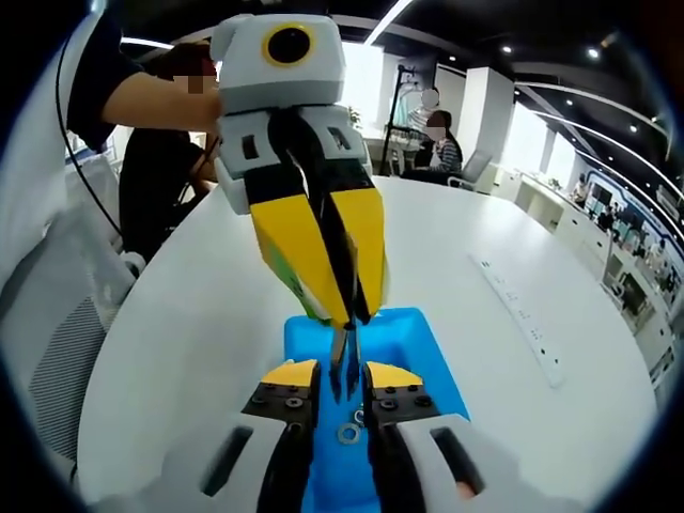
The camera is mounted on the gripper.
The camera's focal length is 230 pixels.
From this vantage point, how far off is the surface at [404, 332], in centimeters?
About 20.5 cm
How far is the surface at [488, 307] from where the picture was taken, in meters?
About 0.276 m
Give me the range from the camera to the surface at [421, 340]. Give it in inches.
About 7.3 in
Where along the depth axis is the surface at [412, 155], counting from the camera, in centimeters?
About 213.4 cm
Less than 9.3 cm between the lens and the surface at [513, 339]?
No
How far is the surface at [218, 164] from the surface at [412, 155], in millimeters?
About 2443 mm
